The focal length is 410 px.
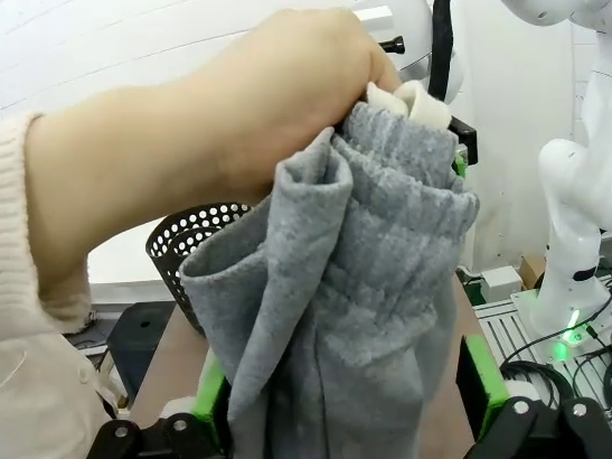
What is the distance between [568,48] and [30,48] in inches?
103.57

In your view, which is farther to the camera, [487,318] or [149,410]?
[487,318]

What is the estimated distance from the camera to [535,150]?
169.9cm

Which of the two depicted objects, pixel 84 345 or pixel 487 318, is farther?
pixel 84 345

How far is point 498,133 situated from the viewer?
1.678m

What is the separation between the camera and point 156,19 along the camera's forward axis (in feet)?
5.032

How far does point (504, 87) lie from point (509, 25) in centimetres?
29.0

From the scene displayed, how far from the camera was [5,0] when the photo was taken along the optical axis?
55.96 inches

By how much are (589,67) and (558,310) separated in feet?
4.998

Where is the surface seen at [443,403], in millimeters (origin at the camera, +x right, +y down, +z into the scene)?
(195, 248, 516)

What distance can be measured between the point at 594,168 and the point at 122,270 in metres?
1.075

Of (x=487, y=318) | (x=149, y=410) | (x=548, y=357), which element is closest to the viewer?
(x=149, y=410)

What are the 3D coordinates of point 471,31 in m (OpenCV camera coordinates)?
(0.711, -0.840, 1.488)

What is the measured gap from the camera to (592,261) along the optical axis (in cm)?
61.9

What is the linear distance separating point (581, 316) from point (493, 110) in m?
1.233

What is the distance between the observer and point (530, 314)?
790 mm

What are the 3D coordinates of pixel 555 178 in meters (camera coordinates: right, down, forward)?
(0.449, -0.089, 0.628)

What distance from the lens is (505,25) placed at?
1.457m

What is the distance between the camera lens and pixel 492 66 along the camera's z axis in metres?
1.545

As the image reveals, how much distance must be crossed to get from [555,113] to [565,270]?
1337 mm

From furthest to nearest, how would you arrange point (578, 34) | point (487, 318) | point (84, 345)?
1. point (84, 345)
2. point (578, 34)
3. point (487, 318)

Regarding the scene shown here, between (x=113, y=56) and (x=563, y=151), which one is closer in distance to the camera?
(x=563, y=151)

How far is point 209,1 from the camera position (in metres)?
1.507
